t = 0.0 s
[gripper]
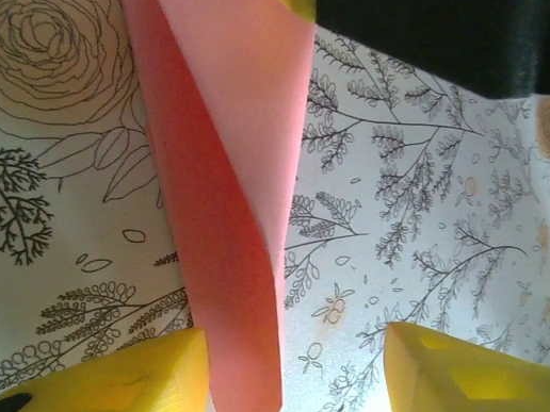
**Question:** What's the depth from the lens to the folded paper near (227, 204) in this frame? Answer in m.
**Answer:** 0.105

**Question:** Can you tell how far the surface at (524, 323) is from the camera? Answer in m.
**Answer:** 0.234

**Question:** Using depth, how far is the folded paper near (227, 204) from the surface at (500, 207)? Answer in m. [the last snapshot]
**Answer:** 0.163

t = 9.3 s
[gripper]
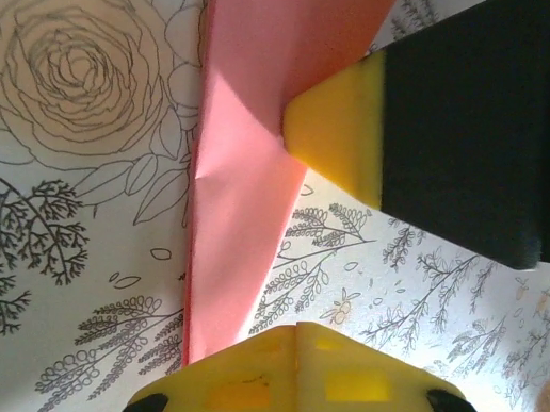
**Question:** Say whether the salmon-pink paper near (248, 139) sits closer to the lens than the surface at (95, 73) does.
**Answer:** No

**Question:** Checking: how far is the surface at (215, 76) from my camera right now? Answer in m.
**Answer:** 0.104

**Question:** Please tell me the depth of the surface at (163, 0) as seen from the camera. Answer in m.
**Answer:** 0.095

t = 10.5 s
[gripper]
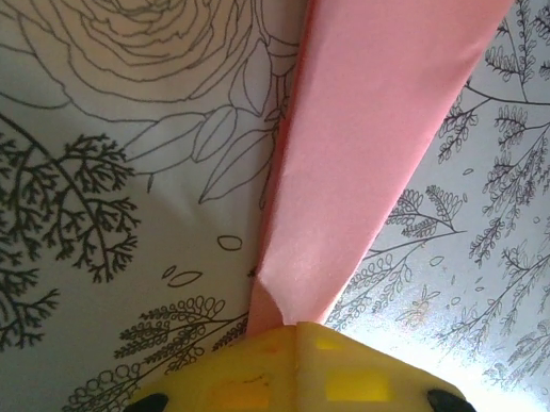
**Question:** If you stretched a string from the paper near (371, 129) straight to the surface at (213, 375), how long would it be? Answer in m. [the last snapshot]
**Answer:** 0.057

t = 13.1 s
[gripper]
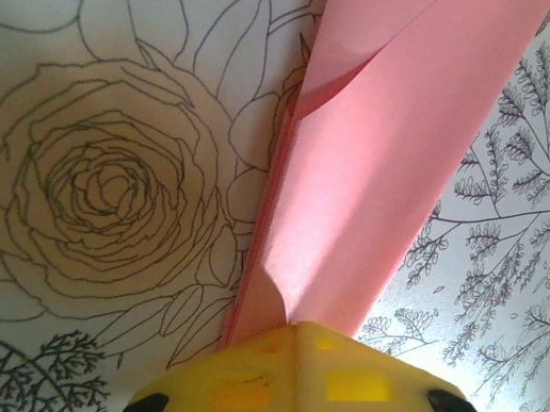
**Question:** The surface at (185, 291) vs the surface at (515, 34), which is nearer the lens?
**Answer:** surface at (185, 291)

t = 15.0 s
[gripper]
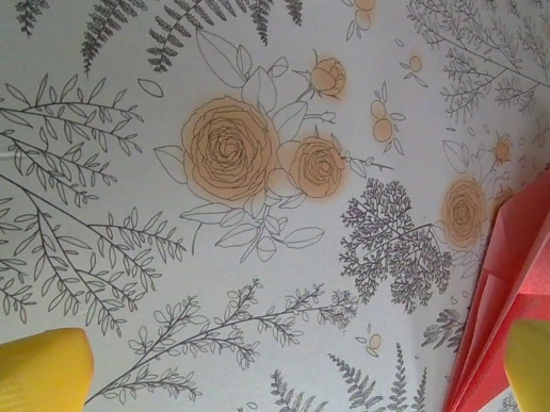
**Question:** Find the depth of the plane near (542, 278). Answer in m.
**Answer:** 0.257

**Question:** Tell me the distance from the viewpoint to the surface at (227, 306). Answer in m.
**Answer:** 0.160

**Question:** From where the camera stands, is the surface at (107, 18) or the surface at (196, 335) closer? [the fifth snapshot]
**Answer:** surface at (107, 18)

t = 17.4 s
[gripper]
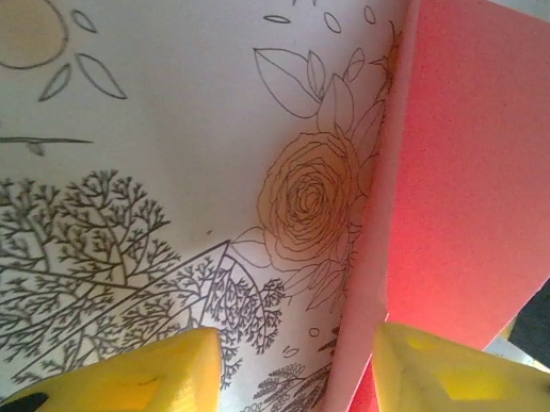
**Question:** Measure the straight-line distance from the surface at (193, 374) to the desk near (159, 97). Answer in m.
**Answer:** 0.052

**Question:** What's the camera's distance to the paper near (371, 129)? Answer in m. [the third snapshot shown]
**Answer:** 0.088

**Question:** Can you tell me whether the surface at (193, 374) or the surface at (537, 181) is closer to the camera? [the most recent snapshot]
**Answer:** surface at (193, 374)

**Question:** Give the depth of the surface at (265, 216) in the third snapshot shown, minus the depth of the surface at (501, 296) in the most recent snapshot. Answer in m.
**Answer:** -0.049

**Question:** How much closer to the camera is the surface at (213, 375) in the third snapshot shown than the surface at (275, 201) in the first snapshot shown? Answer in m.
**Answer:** 0.041

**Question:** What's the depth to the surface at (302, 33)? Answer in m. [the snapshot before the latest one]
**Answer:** 0.172

